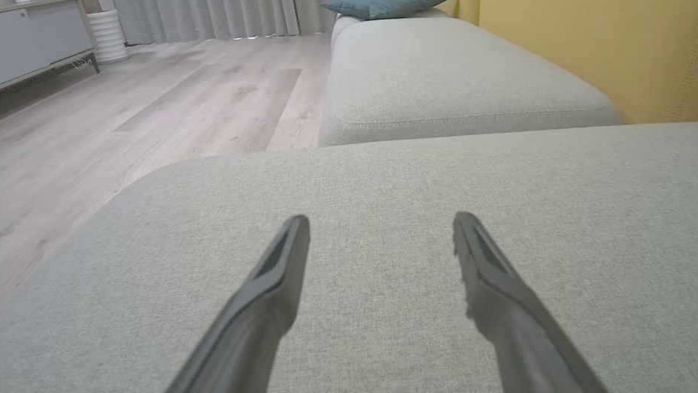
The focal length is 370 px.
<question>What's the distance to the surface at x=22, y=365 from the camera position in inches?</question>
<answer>9.6 inches</answer>
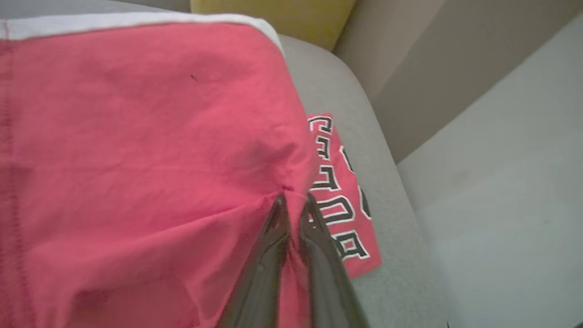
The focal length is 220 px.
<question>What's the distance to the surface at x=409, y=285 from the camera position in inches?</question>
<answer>8.4 inches</answer>
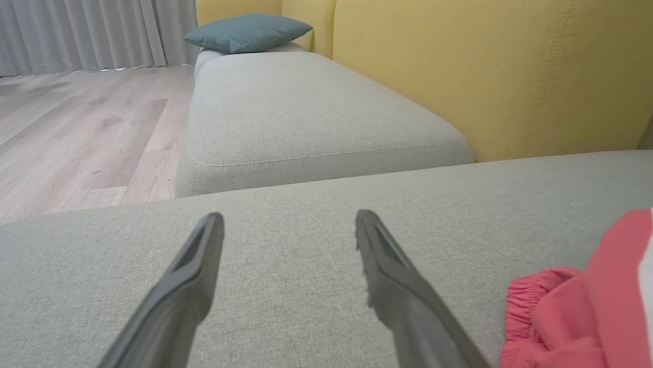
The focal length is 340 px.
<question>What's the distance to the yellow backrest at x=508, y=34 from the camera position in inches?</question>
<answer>24.5 inches</answer>
